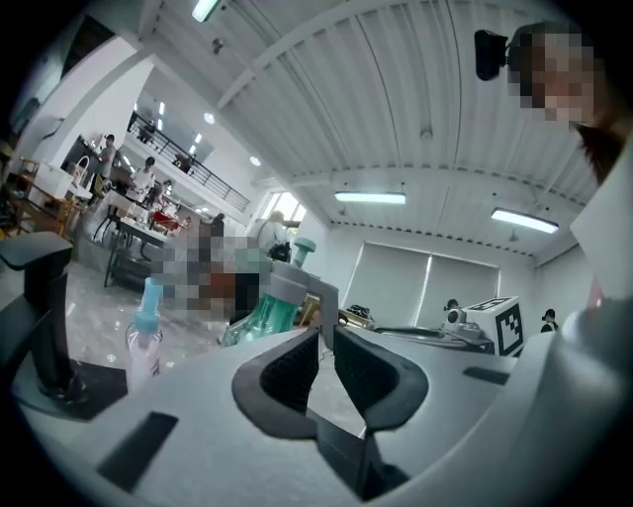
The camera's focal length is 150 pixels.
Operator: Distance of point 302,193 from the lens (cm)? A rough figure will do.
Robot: 335 centimeters
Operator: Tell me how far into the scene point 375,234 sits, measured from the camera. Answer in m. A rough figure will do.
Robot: 4.01 meters
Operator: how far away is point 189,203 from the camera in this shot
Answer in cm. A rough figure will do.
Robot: 610 centimeters
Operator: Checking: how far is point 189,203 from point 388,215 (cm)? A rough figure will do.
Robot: 902 centimeters
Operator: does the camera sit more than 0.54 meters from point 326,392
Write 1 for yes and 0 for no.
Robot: 1
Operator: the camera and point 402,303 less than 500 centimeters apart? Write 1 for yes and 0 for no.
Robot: 1
